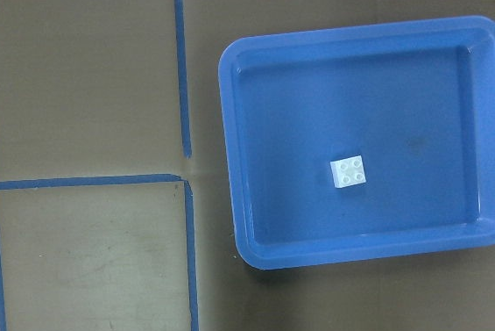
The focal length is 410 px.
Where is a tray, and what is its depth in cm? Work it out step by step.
Pixel: (372, 111)
Opposite edges: (354, 27), (377, 257)
Apparent span = sqrt((377 - 354)^2 + (257 - 27)^2) = 231 px
Actual span ≈ 26.5 cm
Depth = focal length * actual span / apparent span = 410 * 26.5 / 231 = 47.0 cm
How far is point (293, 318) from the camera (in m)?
0.52
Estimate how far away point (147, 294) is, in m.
0.51
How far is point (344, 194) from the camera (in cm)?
50.4
